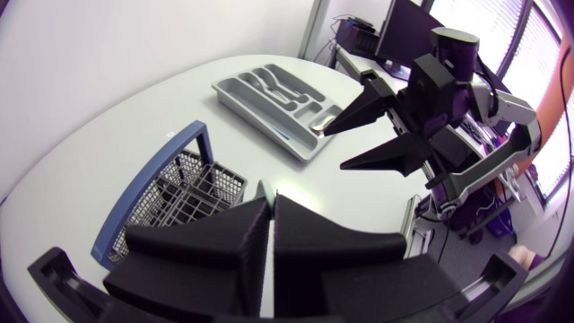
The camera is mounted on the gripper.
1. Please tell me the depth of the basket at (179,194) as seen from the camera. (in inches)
Approx. 10.6 in.
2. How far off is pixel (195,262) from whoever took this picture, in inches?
Approx. 1.5 in.
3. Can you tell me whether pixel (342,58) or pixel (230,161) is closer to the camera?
Pixel (230,161).
